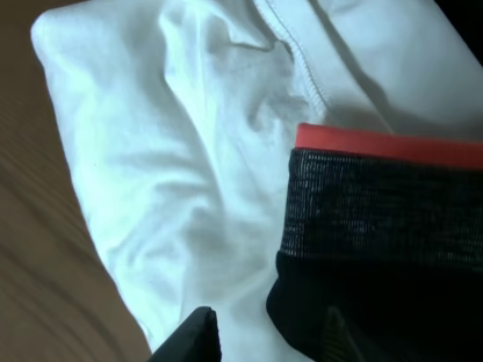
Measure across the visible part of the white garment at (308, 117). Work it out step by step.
Actual size: about 19.3 cm
Edges: (93, 238), (457, 35)
Apparent size = sqrt((457 - 93)^2 + (238 - 35)^2) = 417 px
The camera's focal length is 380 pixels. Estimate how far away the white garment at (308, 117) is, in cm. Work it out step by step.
Depth = focal length * actual size / apparent size = 380 * 19.3 / 417 = 17.6 cm
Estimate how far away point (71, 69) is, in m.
0.18
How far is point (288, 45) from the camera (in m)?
0.17
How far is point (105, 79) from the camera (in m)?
0.17
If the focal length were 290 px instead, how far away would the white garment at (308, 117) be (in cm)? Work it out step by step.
Depth = focal length * actual size / apparent size = 290 * 19.3 / 417 = 13.4 cm
